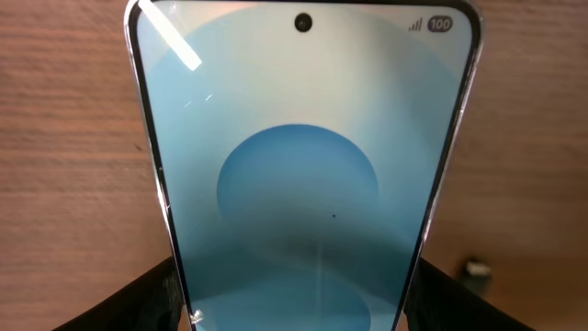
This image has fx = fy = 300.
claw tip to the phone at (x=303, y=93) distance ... 5.8 centimeters
